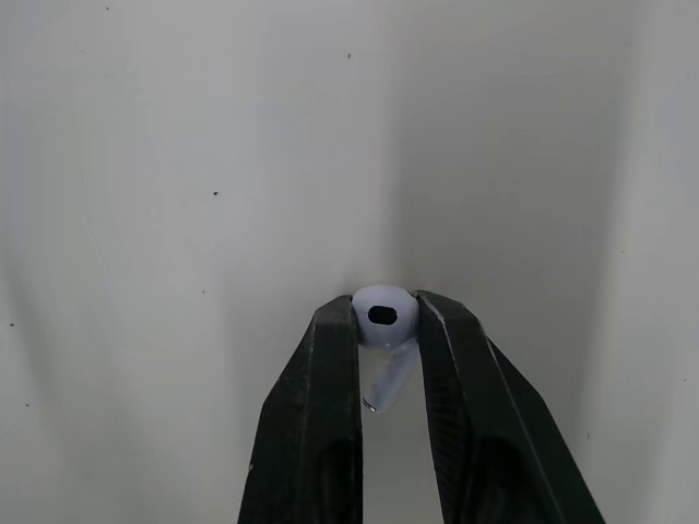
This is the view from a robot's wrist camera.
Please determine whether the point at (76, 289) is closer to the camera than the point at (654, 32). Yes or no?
No
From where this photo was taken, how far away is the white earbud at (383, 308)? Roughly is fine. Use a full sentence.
The white earbud at (383, 308) lies at roughly 9 centimetres from the camera.
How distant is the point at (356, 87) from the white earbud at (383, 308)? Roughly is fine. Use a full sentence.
The distance from the white earbud at (383, 308) to the point at (356, 87) is 5 centimetres.
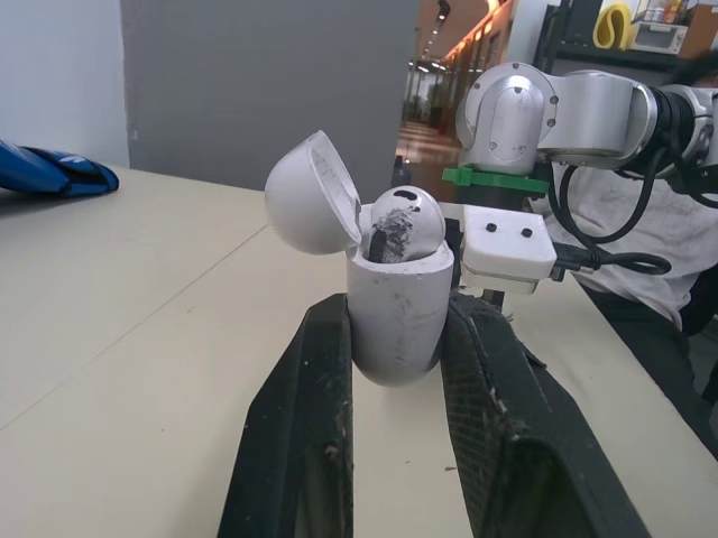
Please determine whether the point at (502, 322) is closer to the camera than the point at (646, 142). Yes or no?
Yes
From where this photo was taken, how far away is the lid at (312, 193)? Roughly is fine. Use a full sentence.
The lid at (312, 193) lies at roughly 7 centimetres from the camera.
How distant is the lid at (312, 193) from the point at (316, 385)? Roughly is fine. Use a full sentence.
The distance from the point at (316, 385) to the lid at (312, 193) is 3 centimetres.
